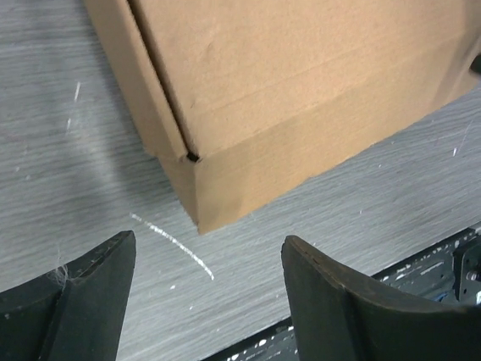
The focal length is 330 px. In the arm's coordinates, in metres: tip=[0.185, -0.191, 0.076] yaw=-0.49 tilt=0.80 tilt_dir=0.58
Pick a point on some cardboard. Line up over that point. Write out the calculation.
Cardboard: pixel (254, 91)
Where the gripper would land: (158, 205)
Gap right in the picture ~ 0.022 m
Gap up in the picture ~ 0.064 m
Picture right, in the arm's axes = (cos(yaw), sin(yaw)) = (cos(-0.49), sin(-0.49)) = (0.882, -0.471)
Picture up, in the arm's axes = (-sin(yaw), cos(yaw)) = (0.471, 0.882)
Move = gap right * picture right + gap up * picture up = 0.022 * (0.882, -0.471) + 0.064 * (0.471, 0.882) = (0.050, 0.046) m
New position = tip + move = (0.185, -0.191) + (0.050, 0.046) = (0.235, -0.145) m
Distance to move = sqrt(0.050**2 + 0.046**2) = 0.068 m
Lined up to begin with (within 0.02 m)? 0.068 >= 0.02, so no
